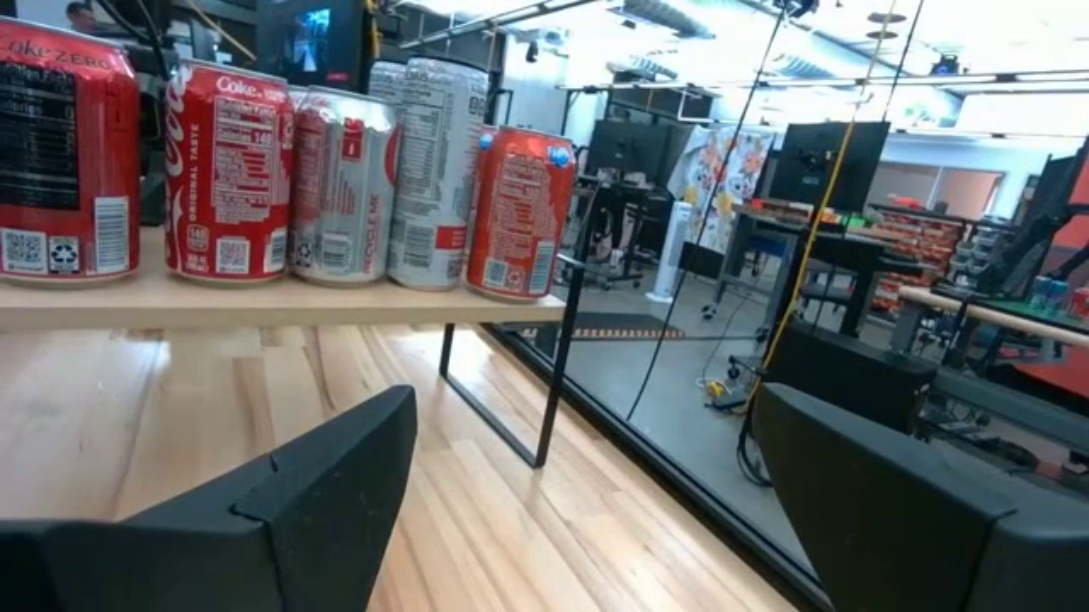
Input: If image x increased to the left instead, would the x of the white can seen at [444, 101] minus the x of the red can seen at [228, 102] be positive or negative?
Output: negative
Input: After a 180-degree roll of the camera about its lens axis, is the red can seen at [228, 102] pictured to the right or left of the white can seen at [444, 101]?
Output: right
